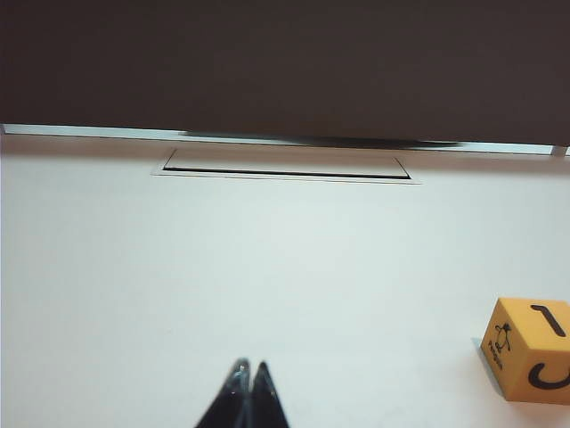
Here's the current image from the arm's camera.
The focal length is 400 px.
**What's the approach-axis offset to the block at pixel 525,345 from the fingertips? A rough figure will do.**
About 126 mm.

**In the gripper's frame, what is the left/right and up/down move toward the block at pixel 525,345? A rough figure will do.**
Right by 159 mm / down by 122 mm.

